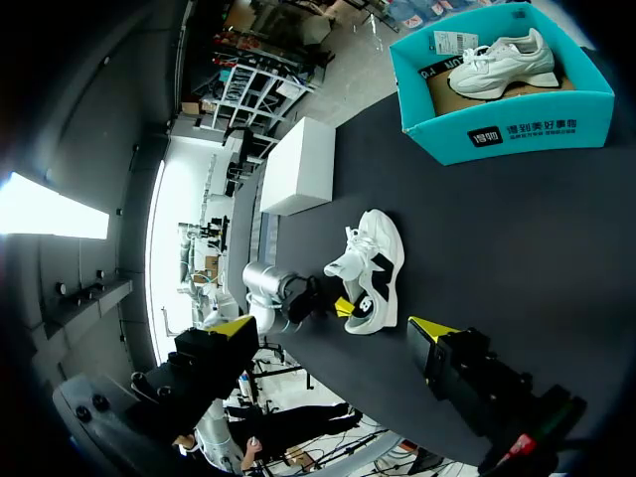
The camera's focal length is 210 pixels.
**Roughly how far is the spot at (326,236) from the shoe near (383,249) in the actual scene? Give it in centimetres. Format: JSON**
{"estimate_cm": 30}

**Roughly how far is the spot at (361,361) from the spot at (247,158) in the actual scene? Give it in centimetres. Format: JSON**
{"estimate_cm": 385}

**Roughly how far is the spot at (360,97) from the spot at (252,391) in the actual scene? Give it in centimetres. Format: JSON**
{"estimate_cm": 326}

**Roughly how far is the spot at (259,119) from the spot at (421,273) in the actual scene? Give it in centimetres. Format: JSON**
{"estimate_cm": 500}

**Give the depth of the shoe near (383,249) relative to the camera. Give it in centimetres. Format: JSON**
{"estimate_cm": 45}

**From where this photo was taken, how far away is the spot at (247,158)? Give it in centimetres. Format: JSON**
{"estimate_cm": 342}

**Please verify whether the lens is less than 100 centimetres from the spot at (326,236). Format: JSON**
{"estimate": true}

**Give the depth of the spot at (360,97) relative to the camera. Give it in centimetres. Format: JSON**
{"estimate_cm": 182}

